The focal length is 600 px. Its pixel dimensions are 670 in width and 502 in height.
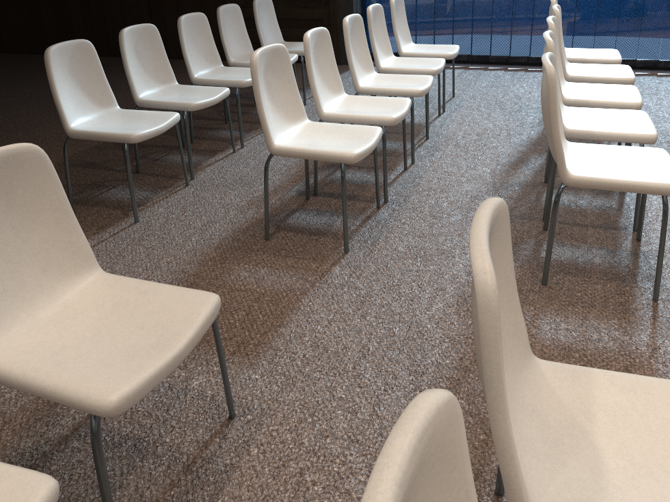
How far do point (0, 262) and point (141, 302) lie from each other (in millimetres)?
364

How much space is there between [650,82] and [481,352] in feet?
18.1

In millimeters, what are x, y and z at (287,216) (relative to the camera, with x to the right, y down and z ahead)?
(-251, -185, 3174)

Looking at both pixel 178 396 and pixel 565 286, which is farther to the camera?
pixel 565 286

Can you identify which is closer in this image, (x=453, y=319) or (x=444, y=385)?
(x=444, y=385)

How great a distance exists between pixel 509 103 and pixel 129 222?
3.31m

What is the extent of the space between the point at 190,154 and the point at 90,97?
649 millimetres

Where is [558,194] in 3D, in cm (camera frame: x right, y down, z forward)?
(88, -22, 234)

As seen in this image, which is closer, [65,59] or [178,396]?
[178,396]

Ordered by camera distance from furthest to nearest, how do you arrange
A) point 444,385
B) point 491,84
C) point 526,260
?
point 491,84 → point 526,260 → point 444,385

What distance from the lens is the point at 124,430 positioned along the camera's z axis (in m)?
1.91

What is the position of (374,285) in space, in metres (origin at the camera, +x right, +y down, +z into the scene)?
(0.17, 0.14, 2.56)

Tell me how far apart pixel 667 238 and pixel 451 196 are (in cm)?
107

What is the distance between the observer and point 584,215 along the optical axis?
3.06 metres

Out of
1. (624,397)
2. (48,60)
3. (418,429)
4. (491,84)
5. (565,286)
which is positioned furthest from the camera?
(491,84)

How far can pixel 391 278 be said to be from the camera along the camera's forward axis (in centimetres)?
260

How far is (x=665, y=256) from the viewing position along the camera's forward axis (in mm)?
2676

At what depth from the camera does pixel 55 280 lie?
5.55 feet

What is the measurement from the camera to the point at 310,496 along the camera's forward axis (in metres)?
1.69

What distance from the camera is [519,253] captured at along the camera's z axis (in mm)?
2751

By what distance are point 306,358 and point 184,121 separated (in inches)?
76.4

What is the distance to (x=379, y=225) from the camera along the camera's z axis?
304 cm

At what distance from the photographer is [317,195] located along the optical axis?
134 inches
